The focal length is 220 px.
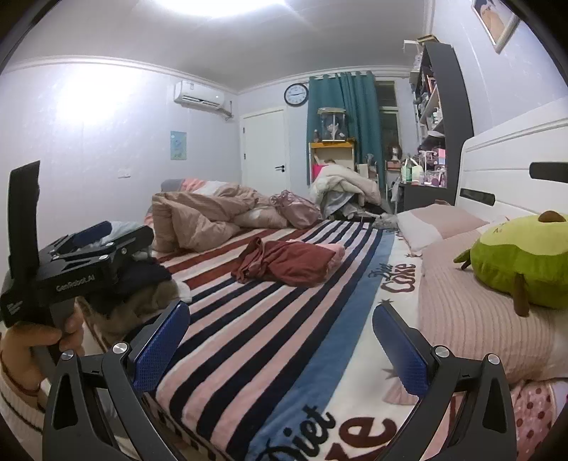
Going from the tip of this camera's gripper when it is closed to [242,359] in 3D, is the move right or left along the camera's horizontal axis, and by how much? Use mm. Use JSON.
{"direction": "left", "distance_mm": 67}

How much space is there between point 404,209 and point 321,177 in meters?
0.893

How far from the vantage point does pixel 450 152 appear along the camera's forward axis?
1111 millimetres

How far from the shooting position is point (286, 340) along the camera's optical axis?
0.406 meters

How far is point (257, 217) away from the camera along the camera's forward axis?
1299mm

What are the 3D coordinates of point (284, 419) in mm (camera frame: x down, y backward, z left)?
(252, -231, -9)

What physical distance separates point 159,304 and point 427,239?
100.7 centimetres

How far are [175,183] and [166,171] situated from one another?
4.496 feet

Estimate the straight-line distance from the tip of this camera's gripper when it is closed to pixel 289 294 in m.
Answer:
0.482

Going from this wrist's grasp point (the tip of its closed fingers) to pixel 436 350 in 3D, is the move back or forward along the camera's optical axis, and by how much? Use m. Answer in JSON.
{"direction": "back", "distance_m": 0.062}

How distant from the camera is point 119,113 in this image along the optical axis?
5.453 ft

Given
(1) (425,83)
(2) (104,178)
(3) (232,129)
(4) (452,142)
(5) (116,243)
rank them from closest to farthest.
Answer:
1. (5) (116,243)
2. (4) (452,142)
3. (1) (425,83)
4. (2) (104,178)
5. (3) (232,129)

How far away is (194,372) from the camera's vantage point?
1.018ft

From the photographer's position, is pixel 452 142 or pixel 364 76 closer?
pixel 452 142

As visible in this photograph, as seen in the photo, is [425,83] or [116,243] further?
[425,83]

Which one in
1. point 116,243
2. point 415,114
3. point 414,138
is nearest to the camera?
point 116,243

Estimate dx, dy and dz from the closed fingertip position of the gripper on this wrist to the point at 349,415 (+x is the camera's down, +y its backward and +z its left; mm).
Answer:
(213, -96, -100)

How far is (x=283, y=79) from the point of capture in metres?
2.968

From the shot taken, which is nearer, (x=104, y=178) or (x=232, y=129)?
(x=104, y=178)

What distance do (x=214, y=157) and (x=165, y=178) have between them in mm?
1008

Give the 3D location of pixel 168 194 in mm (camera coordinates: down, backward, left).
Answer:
(-205, -860, 488)

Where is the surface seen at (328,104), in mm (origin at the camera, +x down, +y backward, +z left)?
(-2042, -2740, -737)

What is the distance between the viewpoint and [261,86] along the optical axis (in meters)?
3.171

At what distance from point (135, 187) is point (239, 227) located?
171.0 cm

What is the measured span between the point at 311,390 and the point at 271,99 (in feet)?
13.006

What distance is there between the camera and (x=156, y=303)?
47.3 centimetres

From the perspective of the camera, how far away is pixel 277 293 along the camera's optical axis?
603 millimetres
